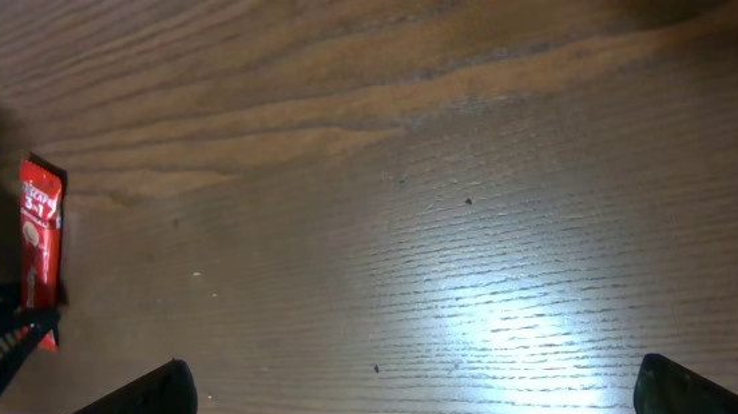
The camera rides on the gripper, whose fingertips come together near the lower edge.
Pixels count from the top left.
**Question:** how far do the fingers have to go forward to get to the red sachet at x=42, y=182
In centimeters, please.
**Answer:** 20.4 centimeters.

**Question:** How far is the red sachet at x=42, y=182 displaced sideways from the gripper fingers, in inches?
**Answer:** Left by 9.7 inches.

